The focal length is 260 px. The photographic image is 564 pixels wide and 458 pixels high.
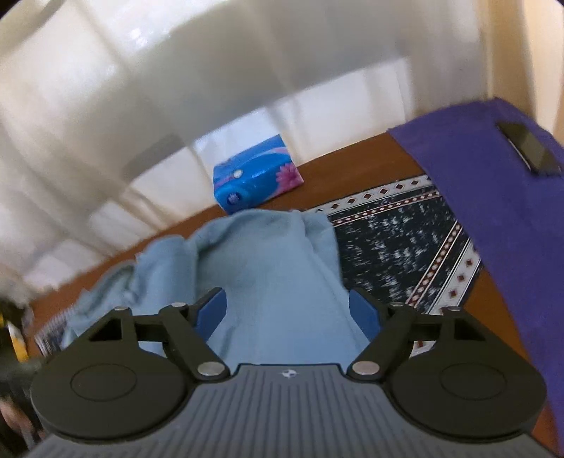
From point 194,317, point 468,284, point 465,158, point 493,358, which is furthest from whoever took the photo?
point 465,158

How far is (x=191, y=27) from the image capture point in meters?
0.244

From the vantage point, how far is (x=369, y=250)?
0.926ft

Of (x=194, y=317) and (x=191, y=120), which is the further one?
(x=191, y=120)

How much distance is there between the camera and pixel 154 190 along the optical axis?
0.417 meters

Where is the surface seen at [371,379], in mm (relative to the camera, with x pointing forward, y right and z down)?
(54, 20, 34)

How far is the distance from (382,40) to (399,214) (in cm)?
26.8

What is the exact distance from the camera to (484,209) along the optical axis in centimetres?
25.2

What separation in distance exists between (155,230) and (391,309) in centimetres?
49.3

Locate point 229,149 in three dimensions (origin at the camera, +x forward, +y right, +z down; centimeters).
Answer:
(39.9, -9.3, -14.3)

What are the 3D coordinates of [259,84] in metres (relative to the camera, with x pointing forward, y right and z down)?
(0.329, -0.040, -0.220)

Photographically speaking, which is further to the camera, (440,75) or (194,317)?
(440,75)

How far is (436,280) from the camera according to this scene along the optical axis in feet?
0.762

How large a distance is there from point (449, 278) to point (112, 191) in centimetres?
51.9

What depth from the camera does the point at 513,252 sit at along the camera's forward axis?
8.13 inches

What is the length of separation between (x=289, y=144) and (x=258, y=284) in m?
0.244

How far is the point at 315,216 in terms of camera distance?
1.075 feet

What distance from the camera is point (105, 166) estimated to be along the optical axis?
356mm

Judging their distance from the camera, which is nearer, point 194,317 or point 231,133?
point 194,317

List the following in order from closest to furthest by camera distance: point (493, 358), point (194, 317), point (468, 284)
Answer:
1. point (493, 358)
2. point (194, 317)
3. point (468, 284)

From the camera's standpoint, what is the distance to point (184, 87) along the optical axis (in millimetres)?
306

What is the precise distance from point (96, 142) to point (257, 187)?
28.2cm

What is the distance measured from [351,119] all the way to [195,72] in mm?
258
